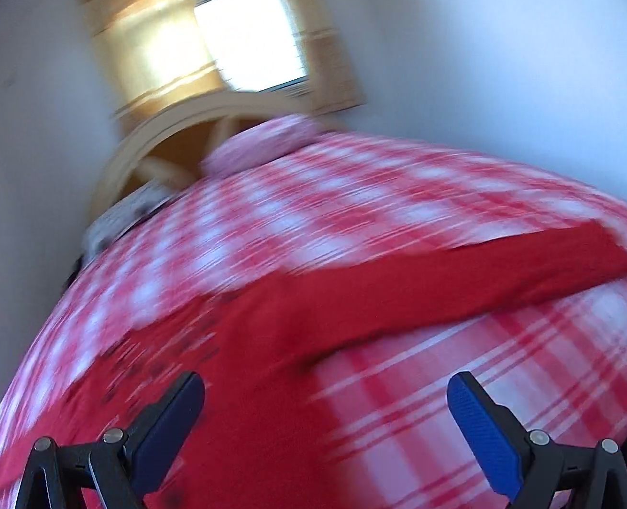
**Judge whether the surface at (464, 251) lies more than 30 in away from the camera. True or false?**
false

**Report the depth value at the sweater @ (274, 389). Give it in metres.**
0.213

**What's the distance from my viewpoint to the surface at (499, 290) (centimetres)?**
22.6

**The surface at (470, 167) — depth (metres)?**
0.558

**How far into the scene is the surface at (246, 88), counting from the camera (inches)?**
63.7

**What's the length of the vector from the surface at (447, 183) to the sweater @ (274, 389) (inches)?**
19.0

